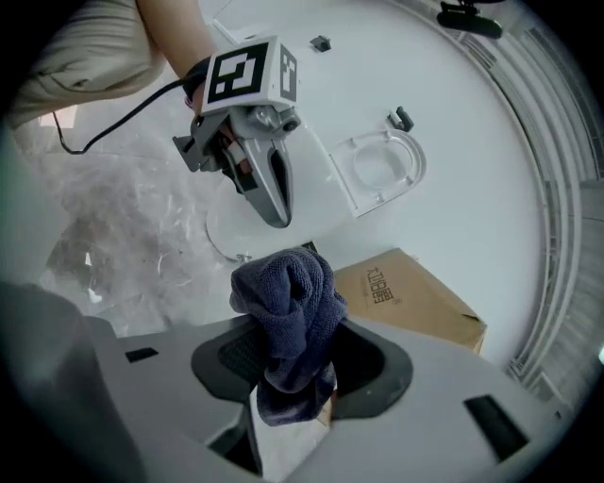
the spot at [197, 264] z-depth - 358 mm
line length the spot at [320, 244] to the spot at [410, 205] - 687 mm
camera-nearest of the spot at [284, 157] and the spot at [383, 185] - the spot at [284, 157]
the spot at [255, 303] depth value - 88 mm
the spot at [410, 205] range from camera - 802 mm
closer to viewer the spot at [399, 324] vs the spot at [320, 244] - the spot at [399, 324]
